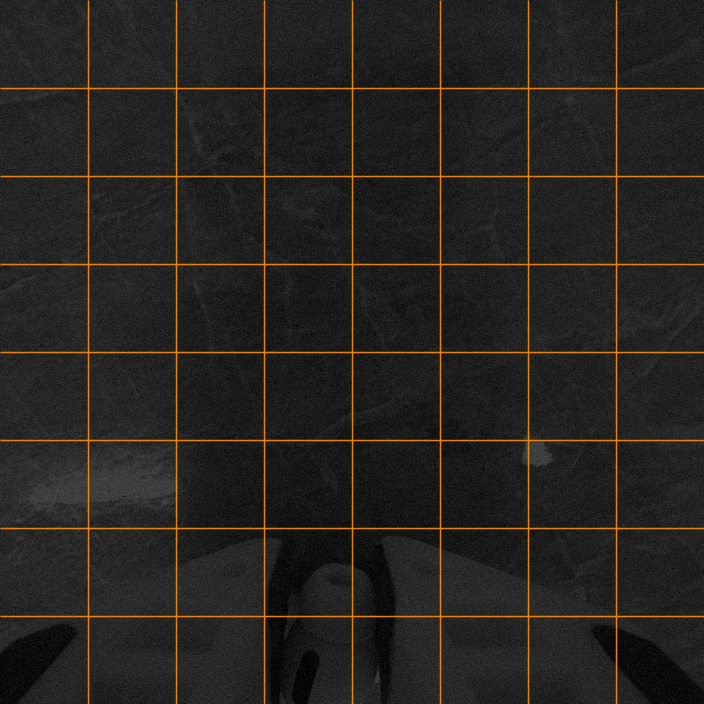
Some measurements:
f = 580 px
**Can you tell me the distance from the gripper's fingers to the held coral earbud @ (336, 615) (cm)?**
About 1.0 cm from the held coral earbud @ (336, 615).

